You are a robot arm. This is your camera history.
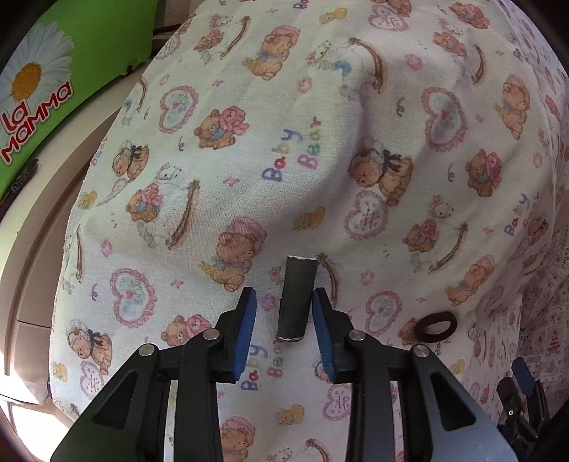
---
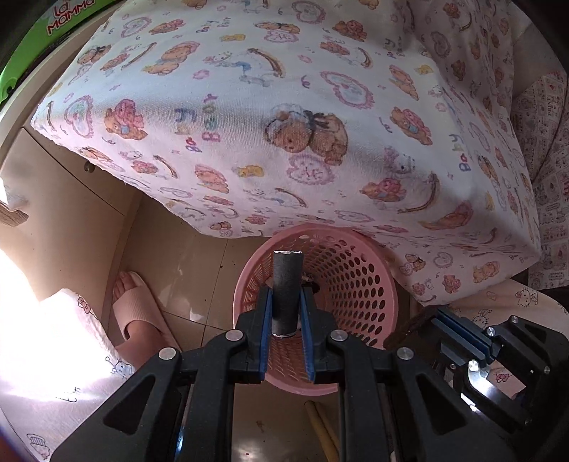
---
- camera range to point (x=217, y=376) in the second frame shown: 0.057 m
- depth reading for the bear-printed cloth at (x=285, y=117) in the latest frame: 0.085 m
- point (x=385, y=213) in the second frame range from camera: 0.135 m
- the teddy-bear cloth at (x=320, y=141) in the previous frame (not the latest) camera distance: 0.096 m
